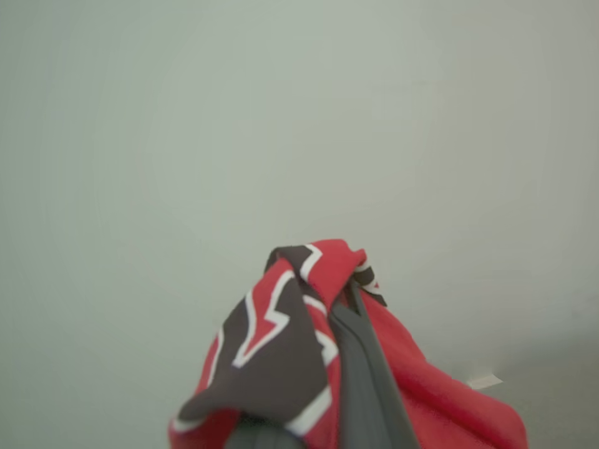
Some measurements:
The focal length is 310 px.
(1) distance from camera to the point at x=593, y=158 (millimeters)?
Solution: Approximately 547 mm.
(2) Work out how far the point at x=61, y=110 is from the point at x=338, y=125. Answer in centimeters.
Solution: I get 41.7 cm.
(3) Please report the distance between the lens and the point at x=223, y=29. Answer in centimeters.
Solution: The point at x=223, y=29 sits about 48.8 cm away.
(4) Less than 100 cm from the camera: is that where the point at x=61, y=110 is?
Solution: yep
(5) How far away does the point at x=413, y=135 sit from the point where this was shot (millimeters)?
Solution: 528 mm or so.
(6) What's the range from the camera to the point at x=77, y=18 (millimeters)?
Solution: Its depth is about 472 mm.
